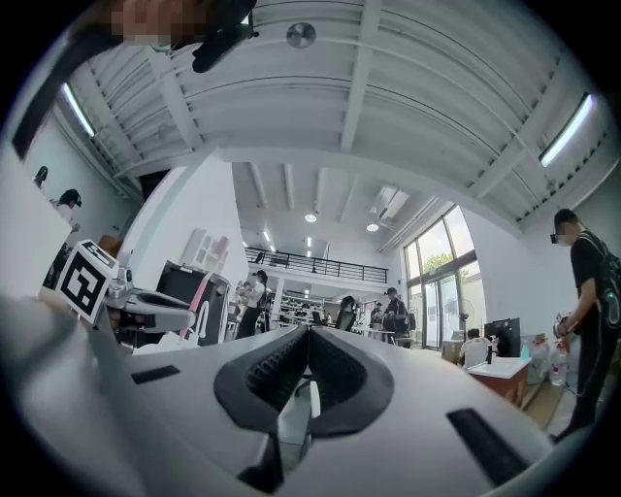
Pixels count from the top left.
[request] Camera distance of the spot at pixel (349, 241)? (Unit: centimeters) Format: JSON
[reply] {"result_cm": 744.7}
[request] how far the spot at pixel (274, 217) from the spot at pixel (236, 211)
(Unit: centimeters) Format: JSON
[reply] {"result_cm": 398.5}
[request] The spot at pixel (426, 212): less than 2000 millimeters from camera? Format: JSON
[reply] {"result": false}
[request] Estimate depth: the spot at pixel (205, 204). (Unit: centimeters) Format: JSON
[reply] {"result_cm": 227.4}
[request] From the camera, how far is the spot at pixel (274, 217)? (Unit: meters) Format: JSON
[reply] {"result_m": 7.434}
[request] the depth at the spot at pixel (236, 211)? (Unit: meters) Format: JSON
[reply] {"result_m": 3.518}
